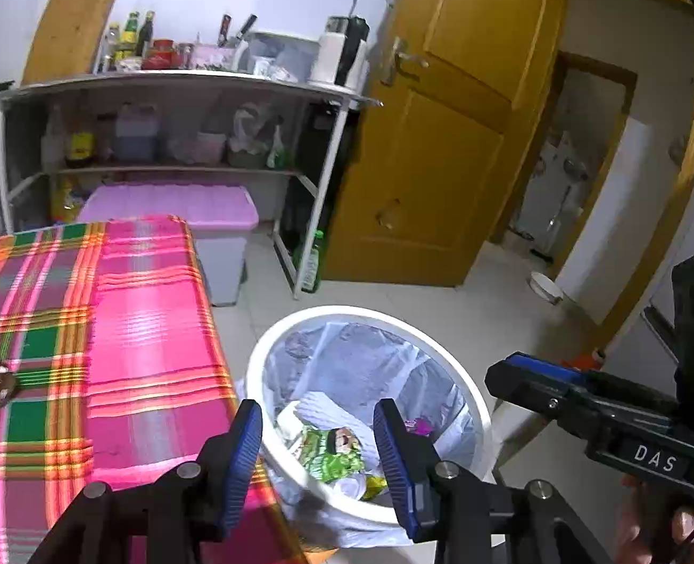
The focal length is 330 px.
Query: Compute the norm of the vector from the green bottle @ (314, 265) to the spot at (105, 214). Give it in centimetres.
Result: 71.7 cm
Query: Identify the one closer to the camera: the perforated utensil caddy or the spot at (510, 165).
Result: perforated utensil caddy not found
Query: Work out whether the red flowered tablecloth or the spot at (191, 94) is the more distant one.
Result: not visible
Query: Less than 16 cm between the lens and the green wrapper?
Result: no
Query: What distance separates the spot at (174, 66) from the camera (centimetres)?
Result: 81.9 cm
Query: Between the white trash bin @ (476, 403) and the spot at (446, 167), how far is it (centimetres)?
Result: 111.8 cm
Query: Find the pink-lidded storage box and give the pixel.
Result: (196, 210)
Query: Judge whether the spot at (270, 511) lies more than 9 cm away from the camera.
Result: yes
